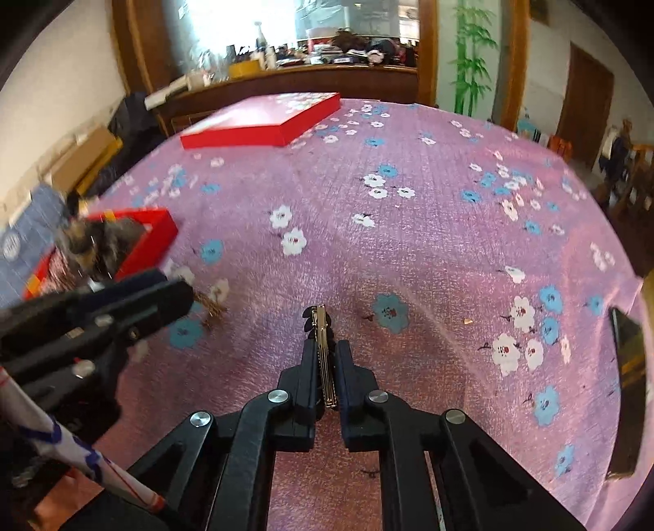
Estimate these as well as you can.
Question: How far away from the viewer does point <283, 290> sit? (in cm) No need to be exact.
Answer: roughly 17 cm

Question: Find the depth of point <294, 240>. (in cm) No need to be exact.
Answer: roughly 19 cm

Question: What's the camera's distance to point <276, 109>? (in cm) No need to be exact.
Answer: roughly 35 cm

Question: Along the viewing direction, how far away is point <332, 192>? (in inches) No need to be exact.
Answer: roughly 9 in

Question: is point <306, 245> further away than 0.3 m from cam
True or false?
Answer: false

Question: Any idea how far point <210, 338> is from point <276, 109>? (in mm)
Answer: roughly 389 mm

